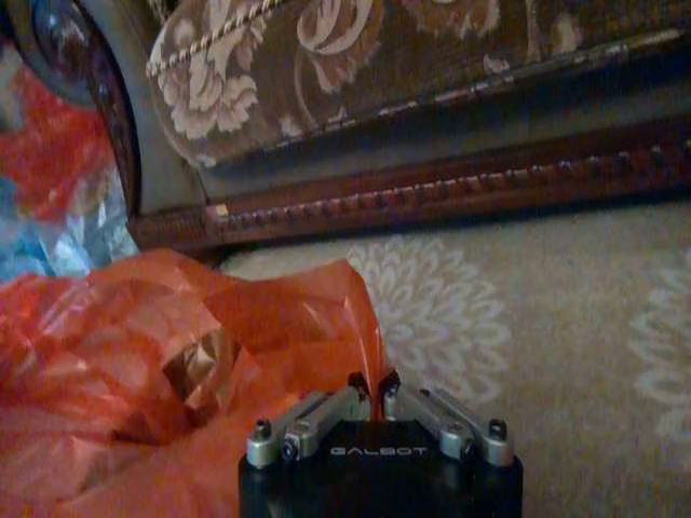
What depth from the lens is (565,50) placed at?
0.428 metres

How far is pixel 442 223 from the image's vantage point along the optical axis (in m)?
0.793

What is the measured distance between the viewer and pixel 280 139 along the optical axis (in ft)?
1.966

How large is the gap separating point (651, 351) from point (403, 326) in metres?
0.357

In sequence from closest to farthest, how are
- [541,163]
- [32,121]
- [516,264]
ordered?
[541,163]
[516,264]
[32,121]

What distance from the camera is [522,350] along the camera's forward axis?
544 mm

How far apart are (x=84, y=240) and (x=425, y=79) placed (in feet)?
2.987

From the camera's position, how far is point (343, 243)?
2.819 feet

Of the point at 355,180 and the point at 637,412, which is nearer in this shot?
the point at 637,412

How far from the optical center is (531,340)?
1.803 feet

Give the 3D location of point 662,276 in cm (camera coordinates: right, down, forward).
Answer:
(48.9, 1.3, 54.9)

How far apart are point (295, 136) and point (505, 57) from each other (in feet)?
1.066

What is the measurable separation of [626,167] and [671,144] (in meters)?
0.056

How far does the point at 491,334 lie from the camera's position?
57.9 centimetres

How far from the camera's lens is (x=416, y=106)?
0.514m

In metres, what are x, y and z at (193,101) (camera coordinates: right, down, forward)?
(-0.269, -0.212, 0.603)

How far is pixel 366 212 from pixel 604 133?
405 mm

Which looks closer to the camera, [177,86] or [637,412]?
[637,412]

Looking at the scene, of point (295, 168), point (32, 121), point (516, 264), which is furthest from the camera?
point (32, 121)

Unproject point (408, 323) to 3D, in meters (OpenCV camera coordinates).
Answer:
(0.107, 0.078, 0.646)

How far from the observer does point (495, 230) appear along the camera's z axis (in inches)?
28.72

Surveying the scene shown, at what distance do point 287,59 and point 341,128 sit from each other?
0.371 ft
